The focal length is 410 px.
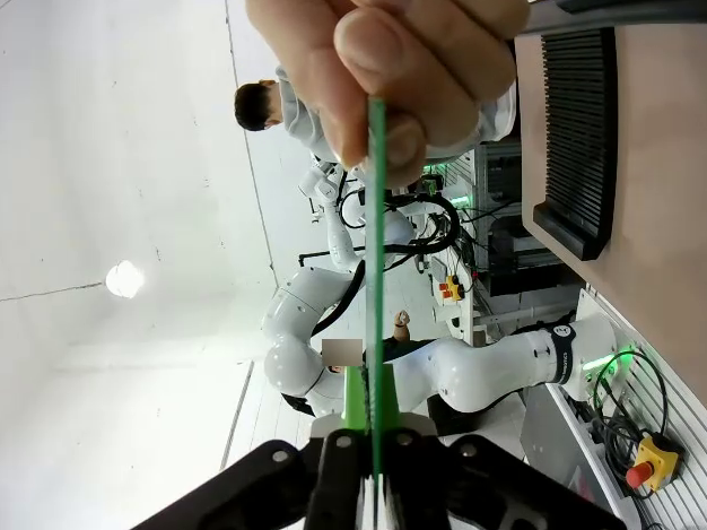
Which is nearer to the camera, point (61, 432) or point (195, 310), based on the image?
point (61, 432)

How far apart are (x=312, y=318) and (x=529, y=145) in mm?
568

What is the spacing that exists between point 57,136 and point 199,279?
2935 mm

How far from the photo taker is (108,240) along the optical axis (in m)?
5.035

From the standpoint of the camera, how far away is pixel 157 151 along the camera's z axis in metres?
4.631

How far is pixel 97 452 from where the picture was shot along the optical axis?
312.2cm

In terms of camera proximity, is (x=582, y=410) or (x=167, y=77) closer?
(x=582, y=410)

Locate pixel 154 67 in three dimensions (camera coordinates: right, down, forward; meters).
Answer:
(-2.423, -2.418, 4.130)

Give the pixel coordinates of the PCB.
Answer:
(375, 279)

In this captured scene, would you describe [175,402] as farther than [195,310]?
No

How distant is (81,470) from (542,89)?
4.348 meters

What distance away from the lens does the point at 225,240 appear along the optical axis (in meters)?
5.311

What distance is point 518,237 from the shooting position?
205.3cm

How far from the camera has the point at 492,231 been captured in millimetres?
2057

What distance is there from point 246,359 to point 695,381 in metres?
4.461

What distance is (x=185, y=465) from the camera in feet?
10.170

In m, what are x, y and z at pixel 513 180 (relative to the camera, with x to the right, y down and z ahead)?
(0.745, -0.399, 1.773)

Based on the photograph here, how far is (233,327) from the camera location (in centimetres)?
492.8
